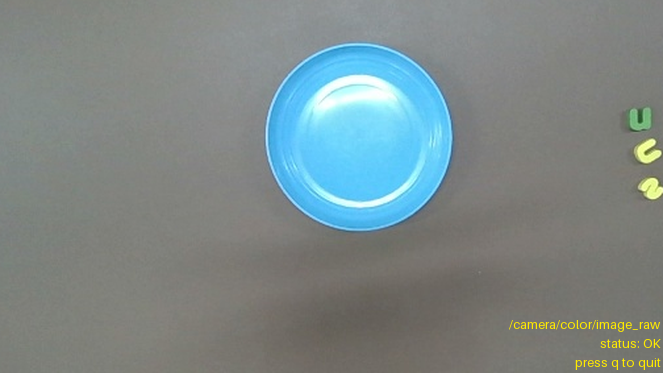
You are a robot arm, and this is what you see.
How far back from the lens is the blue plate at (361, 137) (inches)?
21.9 inches

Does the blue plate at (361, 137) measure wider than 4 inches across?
yes

